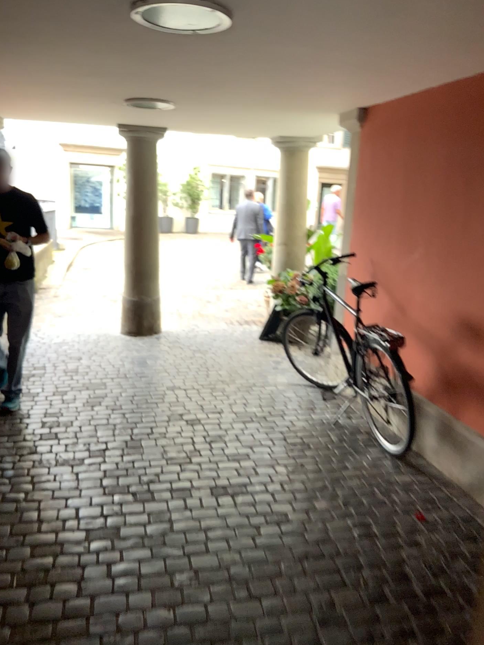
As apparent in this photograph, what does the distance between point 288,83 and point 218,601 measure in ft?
8.65

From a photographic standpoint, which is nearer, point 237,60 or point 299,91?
point 237,60

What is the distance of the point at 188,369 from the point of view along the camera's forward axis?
15.8ft

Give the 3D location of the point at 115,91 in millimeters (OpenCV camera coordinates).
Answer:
(-859, -1578, 3750)

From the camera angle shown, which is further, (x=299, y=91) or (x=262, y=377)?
(x=262, y=377)

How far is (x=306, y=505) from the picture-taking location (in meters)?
2.72

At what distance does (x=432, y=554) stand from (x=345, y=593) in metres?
0.50

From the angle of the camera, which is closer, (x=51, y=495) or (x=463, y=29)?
(x=463, y=29)

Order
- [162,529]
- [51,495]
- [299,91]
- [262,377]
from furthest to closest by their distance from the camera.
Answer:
[262,377] > [299,91] > [51,495] > [162,529]

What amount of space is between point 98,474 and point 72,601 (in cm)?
97

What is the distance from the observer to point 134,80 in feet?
10.8

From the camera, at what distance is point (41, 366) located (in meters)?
4.63

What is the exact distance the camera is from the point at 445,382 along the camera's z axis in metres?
3.14

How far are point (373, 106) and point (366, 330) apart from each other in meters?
1.65

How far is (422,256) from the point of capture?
132 inches

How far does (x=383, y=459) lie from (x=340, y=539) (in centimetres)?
92

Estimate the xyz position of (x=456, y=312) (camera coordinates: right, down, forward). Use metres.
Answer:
(1.17, -0.05, 3.03)

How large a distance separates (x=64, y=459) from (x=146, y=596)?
124 centimetres

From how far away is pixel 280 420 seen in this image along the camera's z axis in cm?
378

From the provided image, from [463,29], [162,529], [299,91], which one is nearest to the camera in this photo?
[463,29]

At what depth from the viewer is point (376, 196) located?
13.0 ft

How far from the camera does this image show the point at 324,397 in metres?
4.32

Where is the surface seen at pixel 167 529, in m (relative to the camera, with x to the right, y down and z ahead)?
(-0.33, 0.92, 2.47)
